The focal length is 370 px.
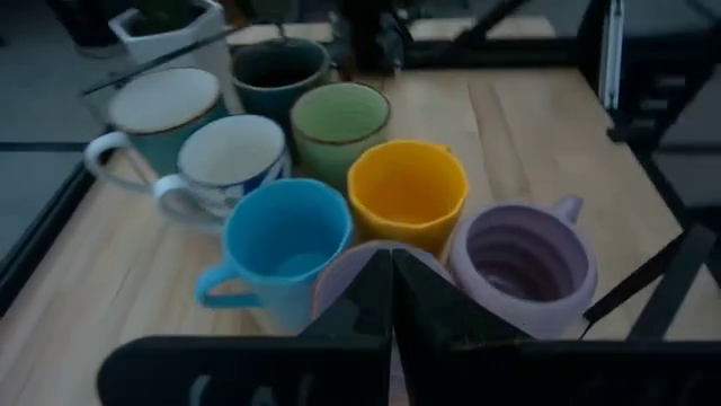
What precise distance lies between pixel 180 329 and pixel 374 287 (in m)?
0.339

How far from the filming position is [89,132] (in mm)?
1868

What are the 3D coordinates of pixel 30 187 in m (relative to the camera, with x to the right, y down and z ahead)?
(-1.522, -0.084, 1.654)

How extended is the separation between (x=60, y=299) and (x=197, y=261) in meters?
0.140

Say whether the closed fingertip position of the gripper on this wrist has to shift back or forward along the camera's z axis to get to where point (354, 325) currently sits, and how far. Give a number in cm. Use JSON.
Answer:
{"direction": "back", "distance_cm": 4.6}

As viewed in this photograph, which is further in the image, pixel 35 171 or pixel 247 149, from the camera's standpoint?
pixel 35 171

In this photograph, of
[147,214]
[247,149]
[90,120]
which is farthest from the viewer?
[90,120]

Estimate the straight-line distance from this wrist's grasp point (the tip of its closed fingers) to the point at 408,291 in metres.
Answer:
0.029

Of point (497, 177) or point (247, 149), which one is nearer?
point (247, 149)

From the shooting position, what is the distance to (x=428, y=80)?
23.26 inches

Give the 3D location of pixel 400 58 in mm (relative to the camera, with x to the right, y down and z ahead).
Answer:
(62, -245, 603)

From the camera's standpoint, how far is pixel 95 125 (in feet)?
6.225

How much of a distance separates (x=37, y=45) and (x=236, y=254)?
325.8 cm

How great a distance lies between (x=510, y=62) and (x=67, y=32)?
3.197 metres

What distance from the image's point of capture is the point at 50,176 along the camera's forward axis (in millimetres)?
1689

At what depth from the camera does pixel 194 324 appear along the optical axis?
35.3cm

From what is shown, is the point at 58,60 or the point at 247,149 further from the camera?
the point at 58,60

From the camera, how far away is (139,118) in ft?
0.971

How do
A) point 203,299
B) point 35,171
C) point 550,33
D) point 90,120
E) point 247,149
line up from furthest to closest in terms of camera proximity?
point 90,120, point 35,171, point 550,33, point 247,149, point 203,299

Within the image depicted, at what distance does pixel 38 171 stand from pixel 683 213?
2314 millimetres

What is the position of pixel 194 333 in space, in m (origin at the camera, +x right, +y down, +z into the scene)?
(-0.162, 0.122, 0.347)

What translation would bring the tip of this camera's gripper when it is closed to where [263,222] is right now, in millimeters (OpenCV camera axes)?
(-89, -6, 178)

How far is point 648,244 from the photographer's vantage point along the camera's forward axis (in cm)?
39.3

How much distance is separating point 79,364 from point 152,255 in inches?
4.71

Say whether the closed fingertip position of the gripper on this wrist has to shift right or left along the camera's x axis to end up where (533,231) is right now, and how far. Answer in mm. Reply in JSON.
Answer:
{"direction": "right", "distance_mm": 108}

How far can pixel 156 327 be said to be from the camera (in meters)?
0.352

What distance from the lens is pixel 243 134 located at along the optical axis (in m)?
0.297
